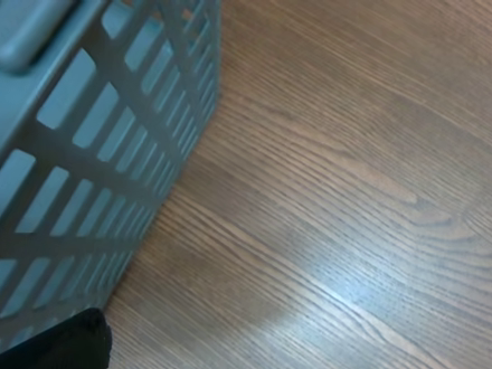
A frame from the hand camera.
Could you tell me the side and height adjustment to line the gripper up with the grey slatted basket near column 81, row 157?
Left 0.08 m, then up 0.03 m
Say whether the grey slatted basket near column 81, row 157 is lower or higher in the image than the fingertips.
Higher
